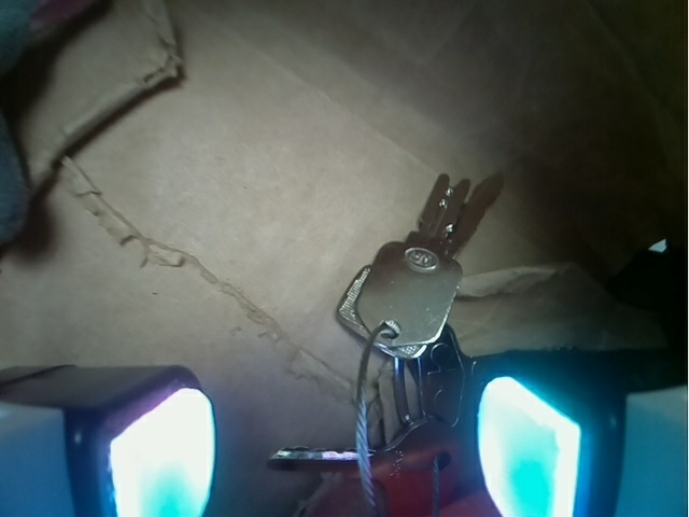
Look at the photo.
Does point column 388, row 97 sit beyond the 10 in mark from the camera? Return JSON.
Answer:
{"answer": false}
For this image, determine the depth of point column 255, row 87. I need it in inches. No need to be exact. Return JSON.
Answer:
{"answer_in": 4}
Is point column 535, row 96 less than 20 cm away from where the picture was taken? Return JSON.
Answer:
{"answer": true}
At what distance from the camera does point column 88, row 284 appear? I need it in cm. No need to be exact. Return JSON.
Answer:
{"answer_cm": 9}
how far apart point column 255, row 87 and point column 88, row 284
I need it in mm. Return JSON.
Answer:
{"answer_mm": 69}
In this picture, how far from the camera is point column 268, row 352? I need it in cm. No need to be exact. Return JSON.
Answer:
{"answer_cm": 9}
